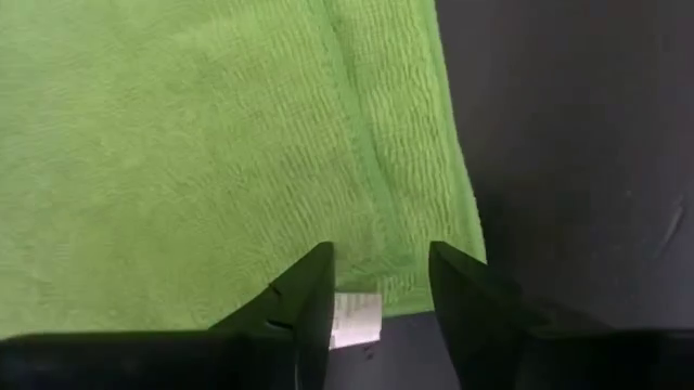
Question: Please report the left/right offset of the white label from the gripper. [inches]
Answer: 0.3 inches to the left

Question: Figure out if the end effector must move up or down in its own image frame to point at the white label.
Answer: down

